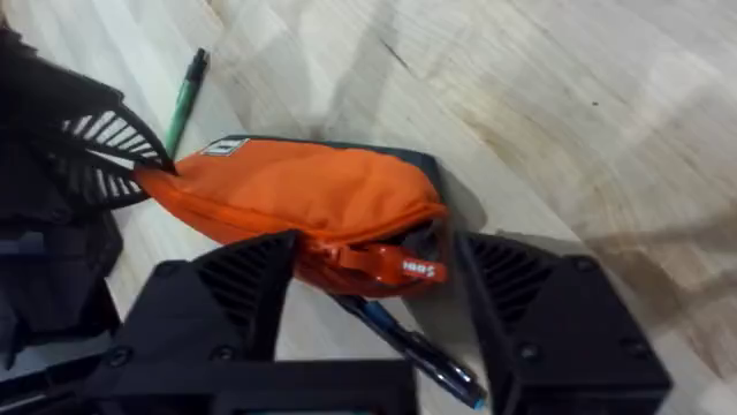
> In this photo, does the bag at (301, 190) lie less than 0.4 meters from the point the shot was taken from?
yes
> Give me the range from the camera to the spot at (287, 166). No need to be exact.
0.24 meters
> Estimate how far the bag at (301, 190) lies from the spot at (434, 172) in the physical scene. No need to be exact.
0.08 meters
> Not the pixel distance, the real one: how far is the spot at (607, 221) from the spot at (36, 113)? No need to be exact.
0.31 meters
> What's the distance between the spot at (213, 213) and the spot at (570, 34)? No need to be exact.
0.21 meters
